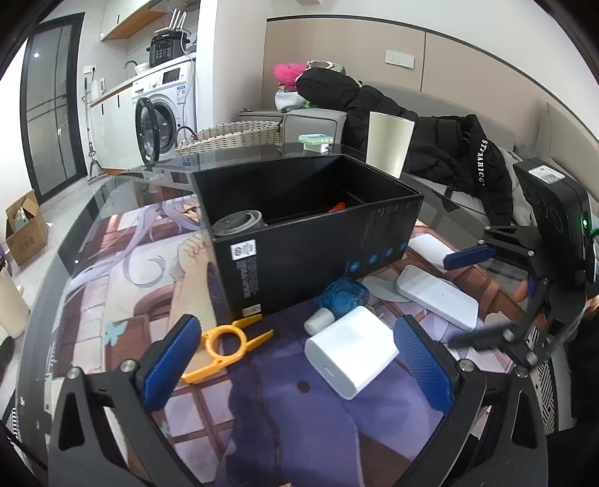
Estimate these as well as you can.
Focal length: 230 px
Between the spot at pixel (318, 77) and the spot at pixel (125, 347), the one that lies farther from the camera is the spot at pixel (318, 77).
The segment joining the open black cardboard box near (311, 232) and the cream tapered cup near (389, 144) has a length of 312 millimetres.
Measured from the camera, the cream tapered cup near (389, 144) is 346 millimetres away.
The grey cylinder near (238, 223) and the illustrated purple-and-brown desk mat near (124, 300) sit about 128 millimetres from each other.
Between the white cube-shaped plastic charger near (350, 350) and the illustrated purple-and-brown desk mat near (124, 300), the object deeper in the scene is the illustrated purple-and-brown desk mat.
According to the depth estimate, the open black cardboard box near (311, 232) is 133 millimetres from the camera.
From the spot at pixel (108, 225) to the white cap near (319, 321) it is 308 millimetres.
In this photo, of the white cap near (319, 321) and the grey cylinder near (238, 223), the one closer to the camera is the white cap.
